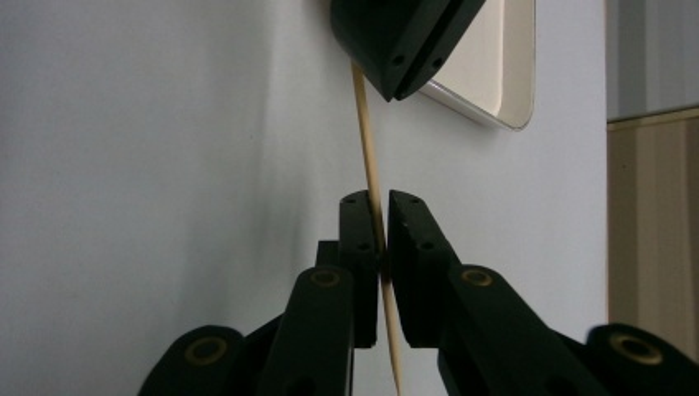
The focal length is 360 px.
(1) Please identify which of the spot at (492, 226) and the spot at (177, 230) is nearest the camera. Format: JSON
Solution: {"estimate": "spot at (177, 230)"}
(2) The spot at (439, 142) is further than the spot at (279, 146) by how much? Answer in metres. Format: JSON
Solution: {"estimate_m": 0.062}
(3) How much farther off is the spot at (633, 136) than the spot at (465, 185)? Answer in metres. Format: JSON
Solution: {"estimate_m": 0.892}
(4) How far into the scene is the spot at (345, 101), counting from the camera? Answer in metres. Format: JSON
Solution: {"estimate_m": 0.142}
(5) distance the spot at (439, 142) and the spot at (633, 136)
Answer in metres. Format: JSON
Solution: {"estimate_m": 1.239}
